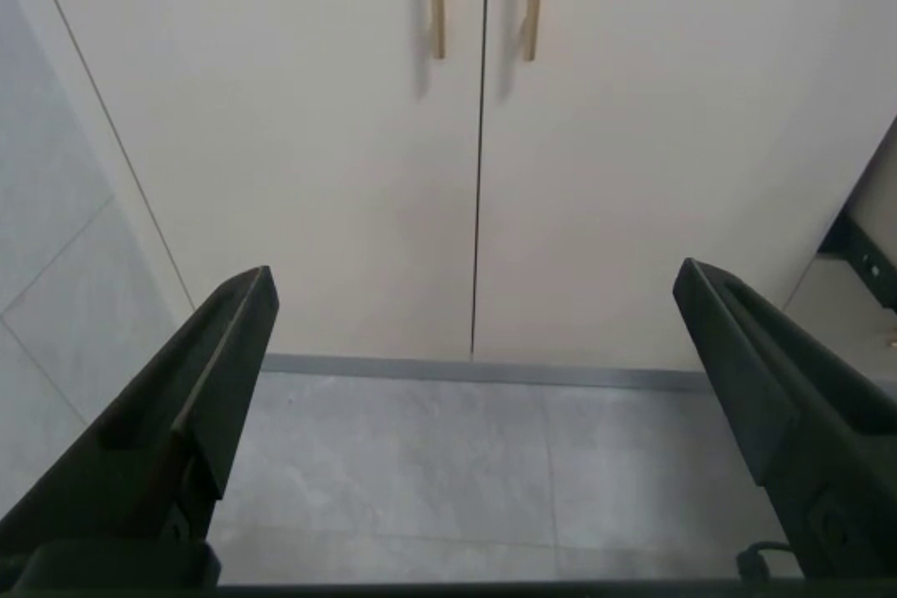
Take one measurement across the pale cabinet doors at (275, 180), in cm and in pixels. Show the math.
Actual span ~ 38.2 cm
Opposite edges: (140, 180), (475, 180)
Apparent span = 475 - 140 = 335 px
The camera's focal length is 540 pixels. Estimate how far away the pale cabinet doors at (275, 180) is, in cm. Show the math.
Distance = focal length * actual span / apparent span = 540 * 38.2 / 335 = 61.6 cm
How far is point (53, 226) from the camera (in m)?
0.541
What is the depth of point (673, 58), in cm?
48.6
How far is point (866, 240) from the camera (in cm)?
55.7
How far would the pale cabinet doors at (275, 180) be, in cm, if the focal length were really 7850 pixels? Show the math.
Distance = focal length * actual span / apparent span = 7850 * 38.2 / 335 = 895.1 cm
